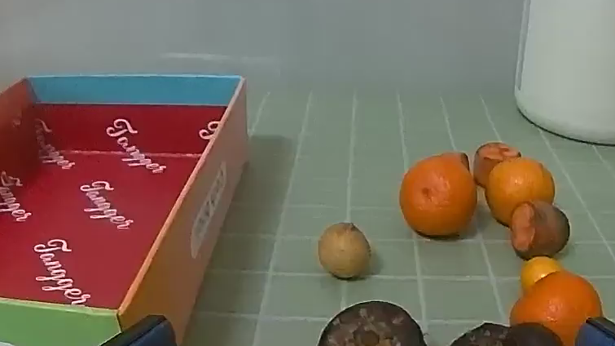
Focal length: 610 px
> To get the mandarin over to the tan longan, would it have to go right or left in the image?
Left
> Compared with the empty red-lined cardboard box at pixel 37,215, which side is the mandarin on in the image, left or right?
Right
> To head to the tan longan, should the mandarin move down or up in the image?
Up
